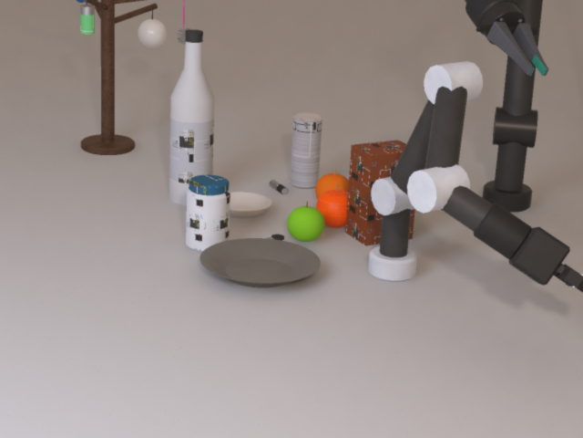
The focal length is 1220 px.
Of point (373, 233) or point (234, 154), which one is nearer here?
point (373, 233)

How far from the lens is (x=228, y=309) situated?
1.73 meters

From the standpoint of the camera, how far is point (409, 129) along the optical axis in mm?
2698

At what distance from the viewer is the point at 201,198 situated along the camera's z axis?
1.90 meters

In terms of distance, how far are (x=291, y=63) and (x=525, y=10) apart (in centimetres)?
120.9

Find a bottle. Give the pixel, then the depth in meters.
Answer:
(190, 121), 2.095 meters

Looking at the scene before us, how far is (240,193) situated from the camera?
2161mm

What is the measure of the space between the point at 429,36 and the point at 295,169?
1.59 metres

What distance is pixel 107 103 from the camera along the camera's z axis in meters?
2.40

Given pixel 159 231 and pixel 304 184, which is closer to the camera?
pixel 159 231

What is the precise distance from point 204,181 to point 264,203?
235 mm

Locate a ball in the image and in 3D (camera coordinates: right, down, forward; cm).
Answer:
[152, 33], at (-27.6, -36.8, 242.4)

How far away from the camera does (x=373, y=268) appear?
1.87 meters

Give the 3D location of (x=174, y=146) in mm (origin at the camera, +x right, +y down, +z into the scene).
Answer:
(-204, -126, 2123)

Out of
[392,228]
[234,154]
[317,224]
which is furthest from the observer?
[234,154]

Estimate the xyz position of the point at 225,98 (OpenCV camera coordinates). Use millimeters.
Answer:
(-156, -285, 2877)

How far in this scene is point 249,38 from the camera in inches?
139.64

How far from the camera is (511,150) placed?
7.134 feet

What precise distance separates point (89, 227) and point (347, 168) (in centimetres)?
59.7
